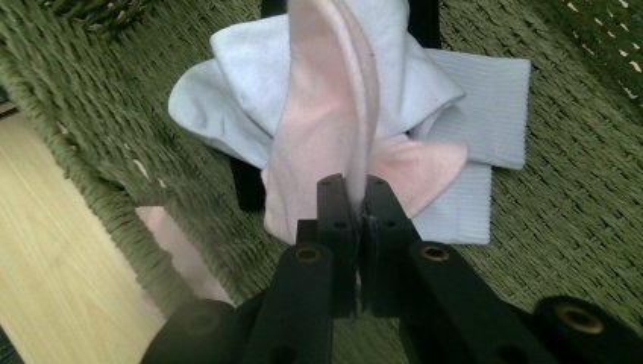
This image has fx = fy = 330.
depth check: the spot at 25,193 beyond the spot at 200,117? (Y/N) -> Y.
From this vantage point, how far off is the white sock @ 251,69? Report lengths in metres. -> 0.186
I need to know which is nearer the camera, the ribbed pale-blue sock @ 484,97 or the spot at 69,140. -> spot at 69,140
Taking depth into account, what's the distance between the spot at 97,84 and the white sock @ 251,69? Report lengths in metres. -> 0.090
